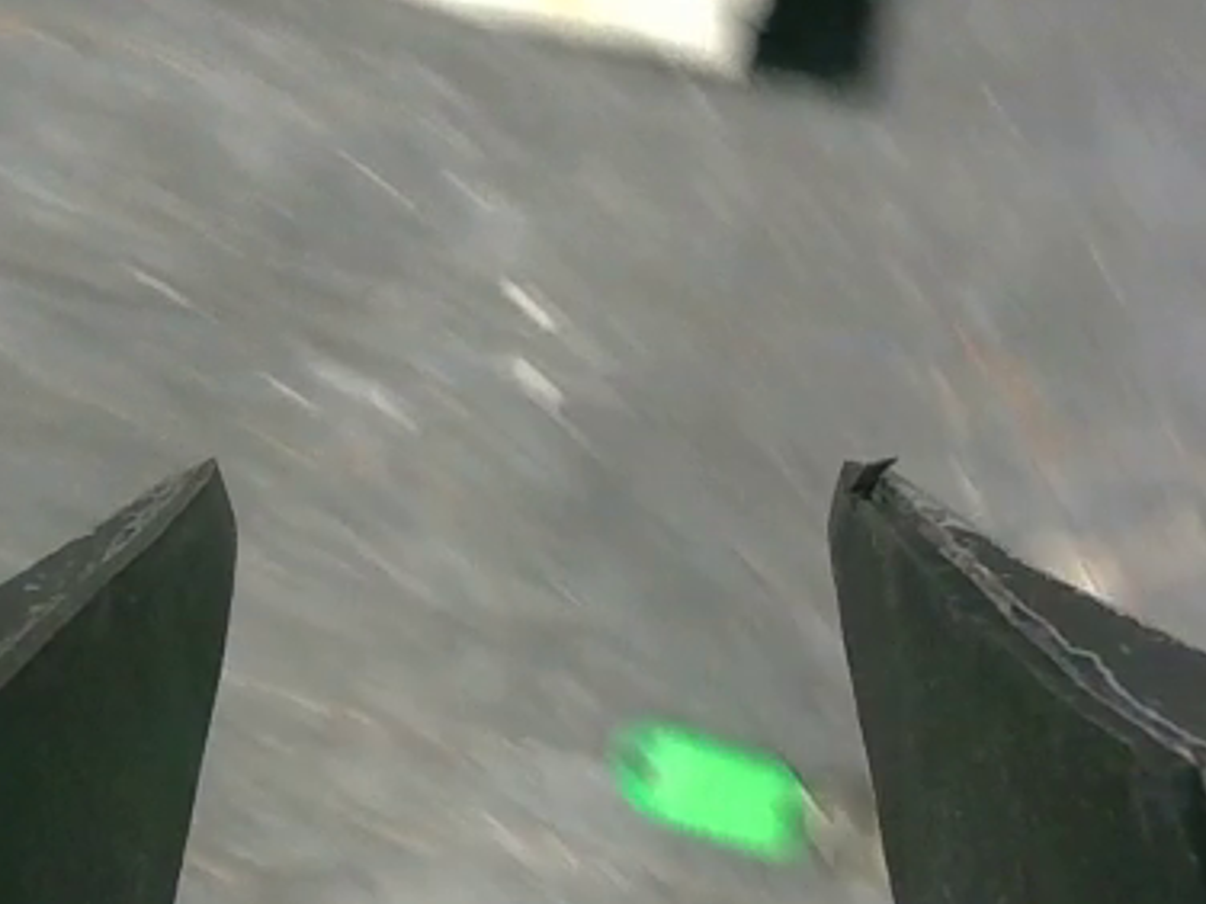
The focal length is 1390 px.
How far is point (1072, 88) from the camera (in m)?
0.424
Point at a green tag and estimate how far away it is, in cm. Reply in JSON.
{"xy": [726, 793], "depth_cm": 34.8}
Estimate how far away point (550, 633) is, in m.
0.374
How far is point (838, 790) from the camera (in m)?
0.349
